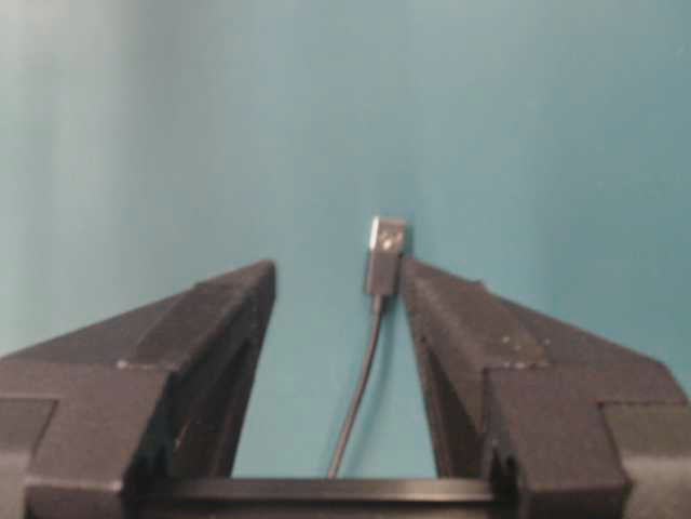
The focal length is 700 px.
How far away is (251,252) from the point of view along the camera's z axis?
275 mm

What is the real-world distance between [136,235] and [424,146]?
119 millimetres

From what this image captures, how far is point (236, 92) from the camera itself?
28.3 cm

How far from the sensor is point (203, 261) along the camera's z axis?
274mm

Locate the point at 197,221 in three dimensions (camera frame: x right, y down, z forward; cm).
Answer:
(-5.7, -1.9, 27.6)

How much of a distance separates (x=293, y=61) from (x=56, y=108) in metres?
0.097

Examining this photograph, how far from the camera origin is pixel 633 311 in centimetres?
27.0

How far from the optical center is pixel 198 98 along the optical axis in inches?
11.14

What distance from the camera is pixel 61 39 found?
28.4cm

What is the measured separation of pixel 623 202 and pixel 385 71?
0.107 metres

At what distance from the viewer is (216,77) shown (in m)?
0.283

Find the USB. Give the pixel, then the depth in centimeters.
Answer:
[384, 254], 26.7 centimeters

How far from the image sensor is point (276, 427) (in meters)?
0.267

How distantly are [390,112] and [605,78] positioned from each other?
0.087 meters

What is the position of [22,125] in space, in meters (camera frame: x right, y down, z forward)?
(-0.127, -0.057, 0.280)
